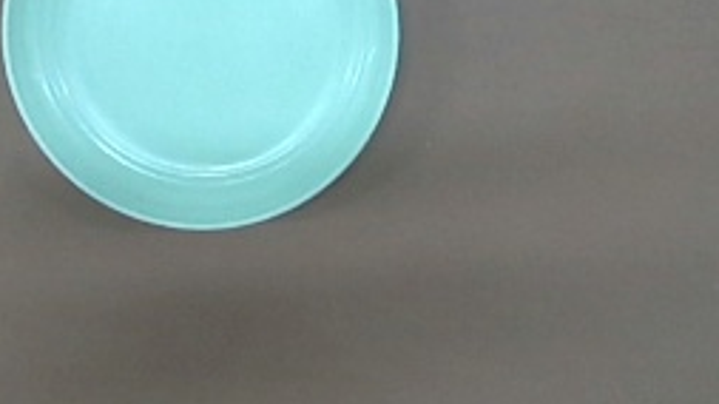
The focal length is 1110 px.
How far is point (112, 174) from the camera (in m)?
0.565
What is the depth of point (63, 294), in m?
0.593
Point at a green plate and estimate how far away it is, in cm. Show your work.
Position in the image: (200, 12)
Opposite edges: (4, 32), (396, 32)
Span in the image = 396 - 4 = 392 px
Real span: about 19.5 cm
Depth = focal length * real span / span in the image = 1110 * 19.5 / 392 = 55.2 cm
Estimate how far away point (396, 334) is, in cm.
59.8
